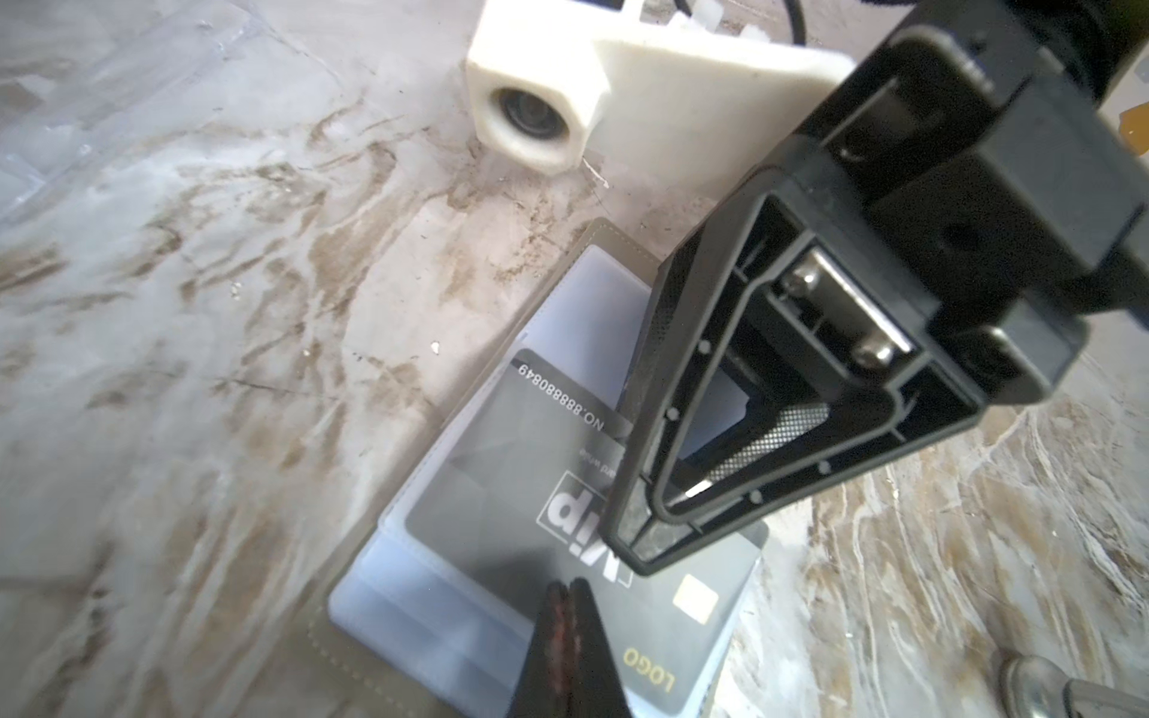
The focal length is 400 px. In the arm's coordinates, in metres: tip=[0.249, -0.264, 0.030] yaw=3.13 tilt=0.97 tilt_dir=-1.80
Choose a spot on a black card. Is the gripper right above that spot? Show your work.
Black card: pixel (498, 484)
Going straight down, the gripper lands at: (547, 600)
Error right in the picture ≈ -0.016 m
Error up in the picture ≈ 0.028 m
Picture right, in the arm's axes = (cos(yaw), sin(yaw)) = (cos(3.13), sin(3.13)) = (-1.000, 0.012)
Picture up, in the arm's axes = (-sin(yaw), cos(yaw)) = (-0.012, -1.000)
Move = error right · picture right + error up · picture up = -0.016 · (-1.000, 0.012) + 0.028 · (-0.012, -1.000) = (0.016, -0.028) m
New position = tip + move = (0.249, -0.264) + (0.016, -0.028) = (0.265, -0.292) m
Distance to move = √(0.016² + (-0.028)²) = 0.032 m
Lined up (within 0.02 m)? 0.032 ≥ 0.02, so no
